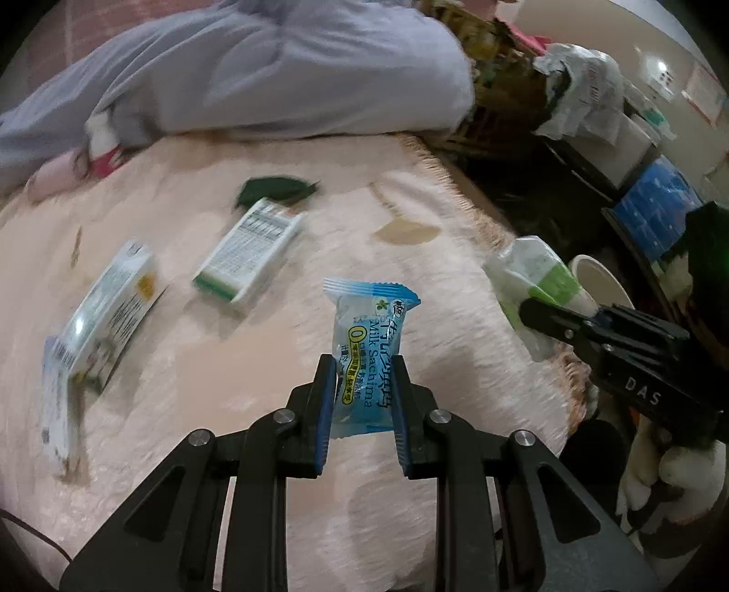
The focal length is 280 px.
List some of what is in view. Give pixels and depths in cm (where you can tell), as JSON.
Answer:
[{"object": "pink bedspread", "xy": [228, 387], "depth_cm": 17.4}, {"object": "dark green wrapper", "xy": [274, 189], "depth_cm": 25.6}, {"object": "milk carton", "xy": [114, 310]}, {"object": "blue snack wrapper", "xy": [367, 346], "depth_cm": 12.2}, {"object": "long white box", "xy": [57, 410]}, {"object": "grey quilt", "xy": [255, 68], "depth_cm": 22.1}]

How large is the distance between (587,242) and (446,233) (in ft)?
3.437

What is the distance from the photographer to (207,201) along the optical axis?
0.879 feet

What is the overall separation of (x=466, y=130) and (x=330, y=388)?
1.270 metres

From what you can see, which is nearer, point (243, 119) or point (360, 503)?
point (360, 503)

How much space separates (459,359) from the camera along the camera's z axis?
201 mm

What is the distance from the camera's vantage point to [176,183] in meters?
0.274

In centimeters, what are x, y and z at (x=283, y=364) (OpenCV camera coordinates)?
(-5.5, 4.8, 19.1)

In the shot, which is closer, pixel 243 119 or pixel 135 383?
pixel 135 383

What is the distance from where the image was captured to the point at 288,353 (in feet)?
0.646

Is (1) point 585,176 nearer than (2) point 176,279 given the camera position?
No

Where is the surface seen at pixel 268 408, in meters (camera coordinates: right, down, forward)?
(-0.062, 0.075, 0.170)

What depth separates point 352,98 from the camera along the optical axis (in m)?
0.264

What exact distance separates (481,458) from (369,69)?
344mm

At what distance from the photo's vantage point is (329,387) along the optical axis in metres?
0.096

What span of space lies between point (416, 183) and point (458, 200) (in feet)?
0.183

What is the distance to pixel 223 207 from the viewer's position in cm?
26.7

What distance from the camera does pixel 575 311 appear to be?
133 mm
